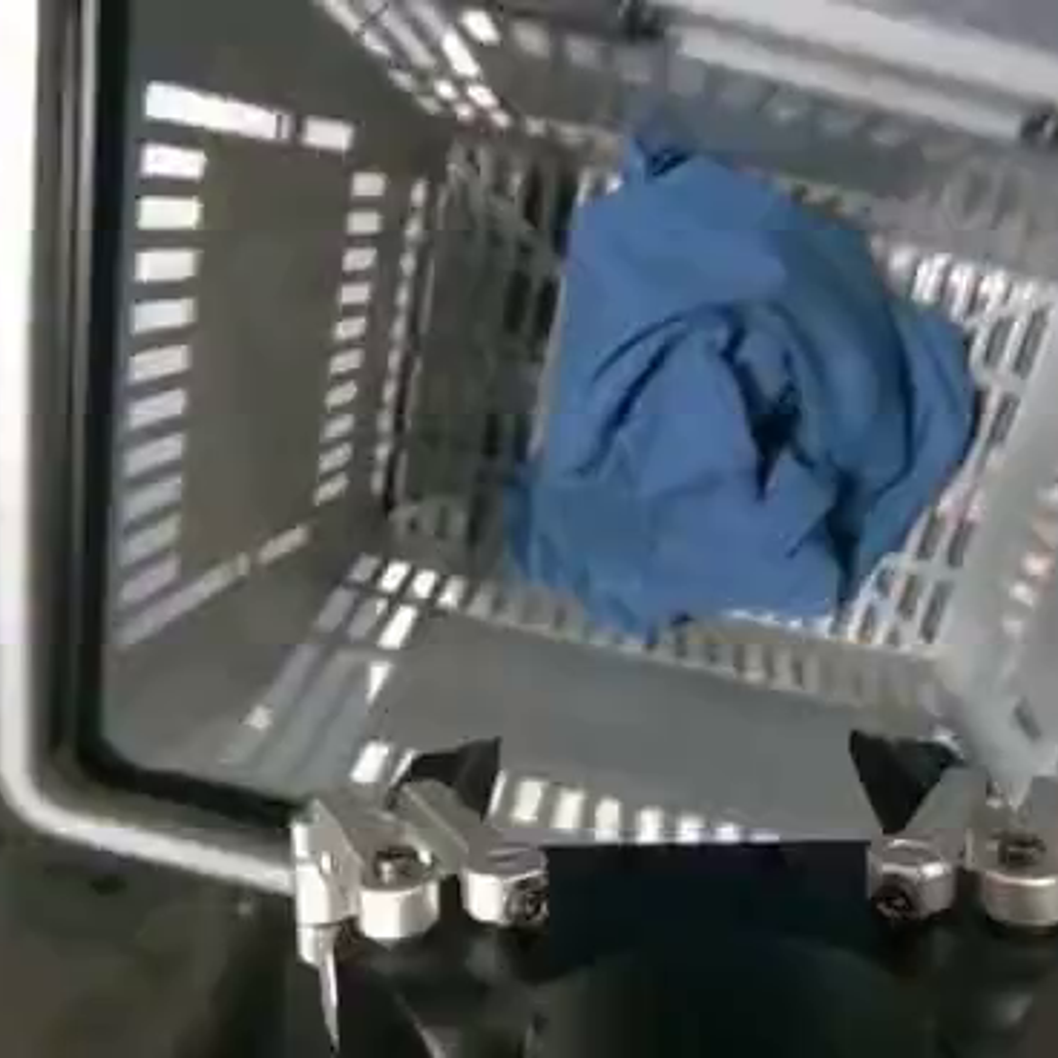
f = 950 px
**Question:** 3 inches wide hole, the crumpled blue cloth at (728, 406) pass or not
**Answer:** Nope.

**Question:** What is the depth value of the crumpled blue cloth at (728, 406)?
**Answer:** Roughly 13.9 inches.

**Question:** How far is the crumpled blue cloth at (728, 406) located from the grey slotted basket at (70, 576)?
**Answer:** Roughly 8.9 inches.

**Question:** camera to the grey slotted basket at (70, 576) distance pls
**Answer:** Roughly 11.3 inches.

